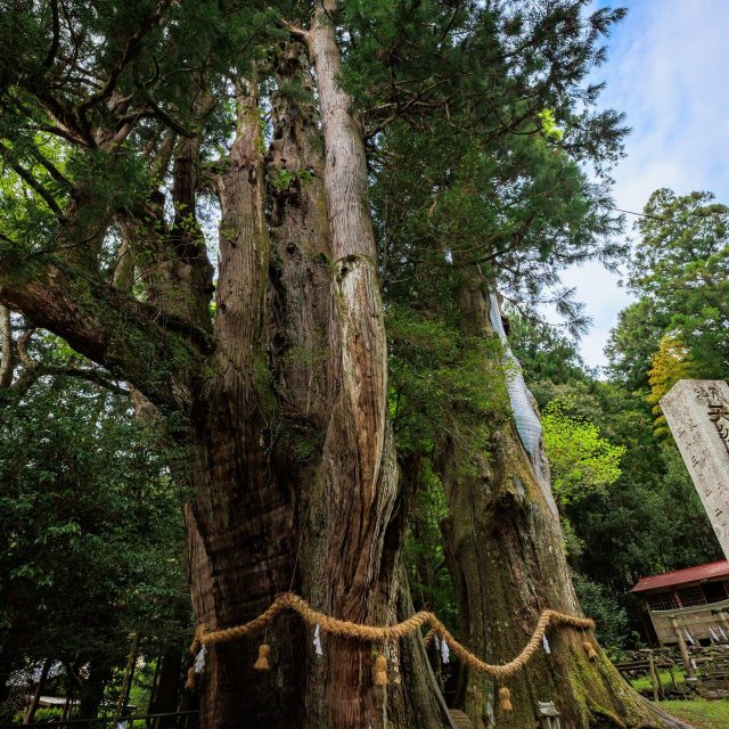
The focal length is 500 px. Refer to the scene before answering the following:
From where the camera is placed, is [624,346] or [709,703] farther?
[624,346]

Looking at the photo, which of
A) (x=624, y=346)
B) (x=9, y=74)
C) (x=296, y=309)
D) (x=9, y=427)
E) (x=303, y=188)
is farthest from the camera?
(x=624, y=346)

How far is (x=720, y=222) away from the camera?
18.2 meters

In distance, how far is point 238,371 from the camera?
3371 mm

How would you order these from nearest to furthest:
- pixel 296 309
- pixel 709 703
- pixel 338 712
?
pixel 338 712
pixel 296 309
pixel 709 703

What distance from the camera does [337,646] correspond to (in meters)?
2.38

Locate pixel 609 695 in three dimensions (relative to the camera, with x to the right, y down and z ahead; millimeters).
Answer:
(2131, 2873, 4305)

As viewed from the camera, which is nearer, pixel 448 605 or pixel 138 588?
pixel 138 588

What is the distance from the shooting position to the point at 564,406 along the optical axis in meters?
15.6

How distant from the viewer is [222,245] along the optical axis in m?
4.36

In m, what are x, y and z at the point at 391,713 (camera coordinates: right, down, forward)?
(0.16, 2.09, 2.97)

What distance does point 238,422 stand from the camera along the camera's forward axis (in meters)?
3.28

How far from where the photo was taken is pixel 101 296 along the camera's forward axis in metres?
3.24

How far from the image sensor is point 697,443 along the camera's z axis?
4.66m

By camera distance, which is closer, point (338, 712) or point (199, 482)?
point (338, 712)

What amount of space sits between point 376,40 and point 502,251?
240 centimetres

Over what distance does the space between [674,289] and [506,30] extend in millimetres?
16667

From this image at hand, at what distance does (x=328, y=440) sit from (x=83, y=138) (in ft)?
9.00

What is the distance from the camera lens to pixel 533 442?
227 inches

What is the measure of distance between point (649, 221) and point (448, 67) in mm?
20436

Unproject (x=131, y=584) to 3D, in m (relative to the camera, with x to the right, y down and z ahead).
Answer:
(-1.73, 1.64, 3.68)

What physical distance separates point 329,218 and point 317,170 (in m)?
2.58

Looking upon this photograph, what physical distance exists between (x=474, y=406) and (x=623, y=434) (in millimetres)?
17939
